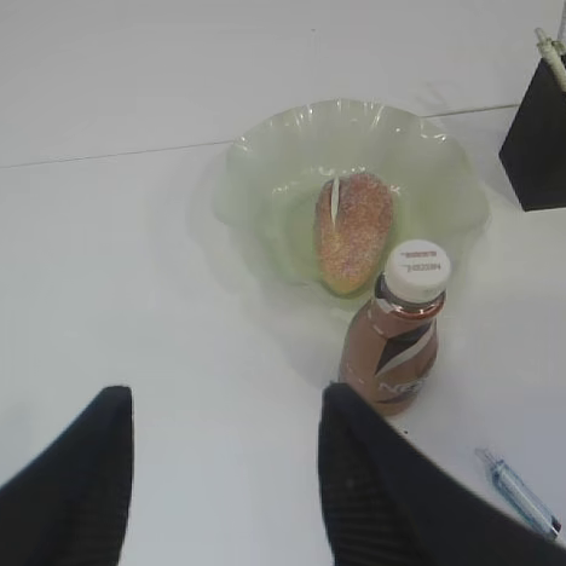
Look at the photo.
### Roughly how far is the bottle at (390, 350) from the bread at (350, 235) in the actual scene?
12.9 cm

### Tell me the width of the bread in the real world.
5.6 cm

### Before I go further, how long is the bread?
9.8 cm

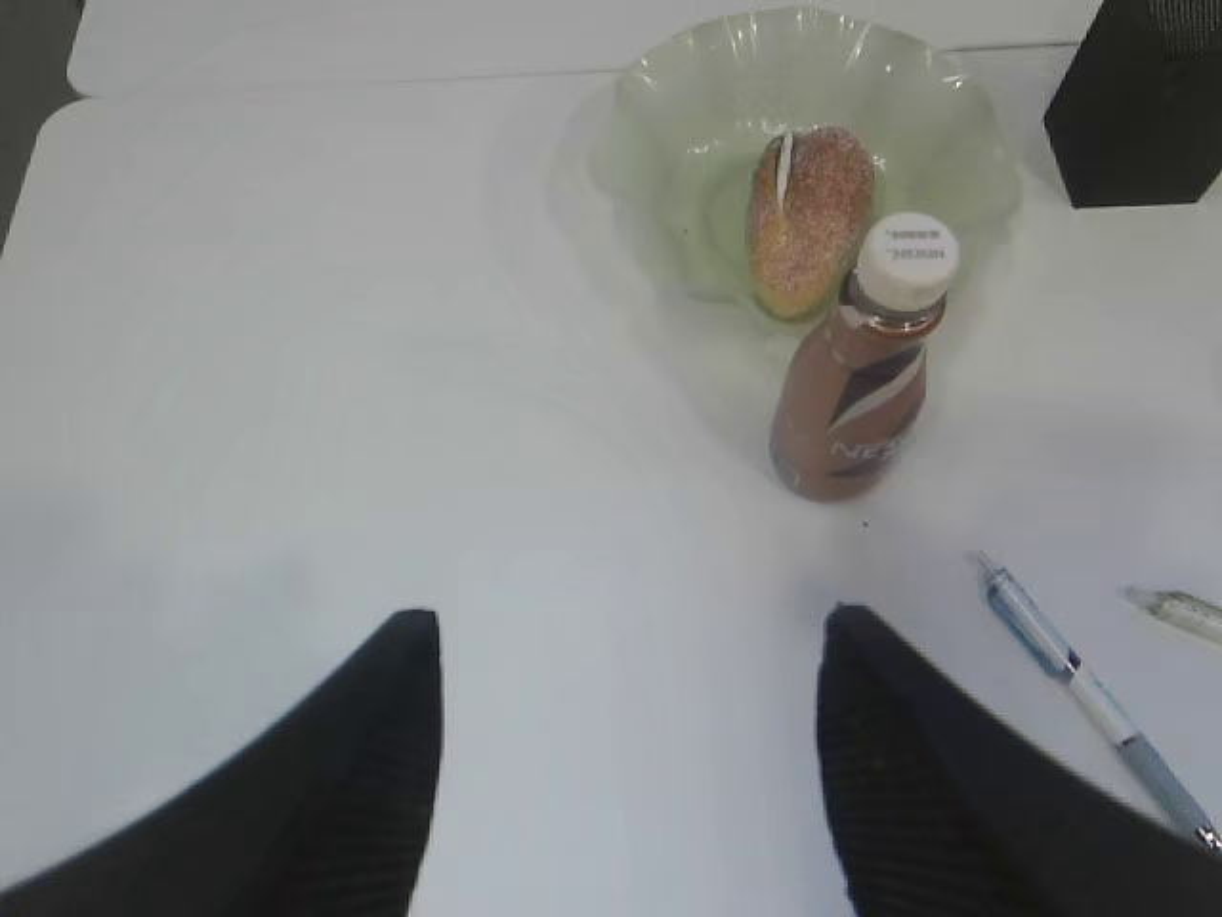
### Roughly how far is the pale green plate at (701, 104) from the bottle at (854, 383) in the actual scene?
24.7 cm

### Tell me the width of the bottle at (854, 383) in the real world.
4.9 cm

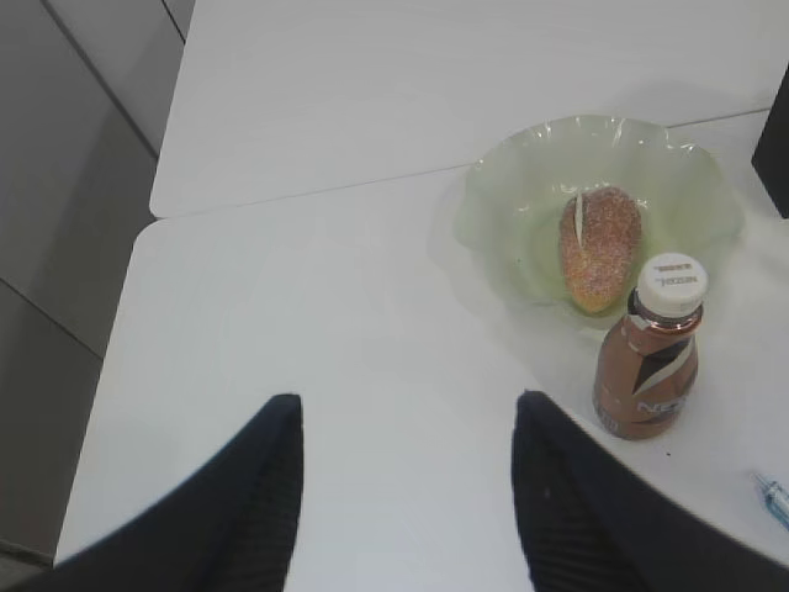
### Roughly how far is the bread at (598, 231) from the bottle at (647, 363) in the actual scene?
14.2 cm

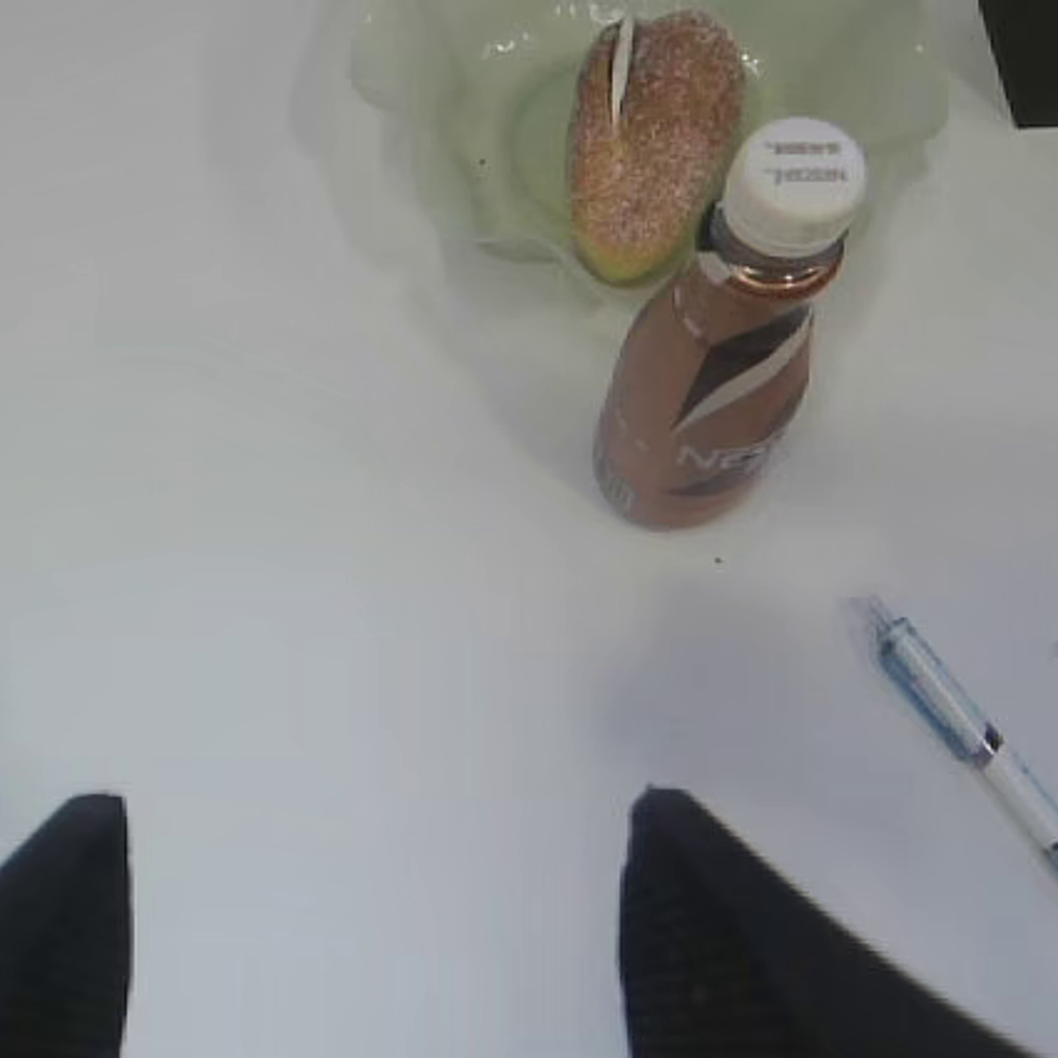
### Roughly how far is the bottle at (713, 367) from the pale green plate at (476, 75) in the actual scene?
22.7 cm

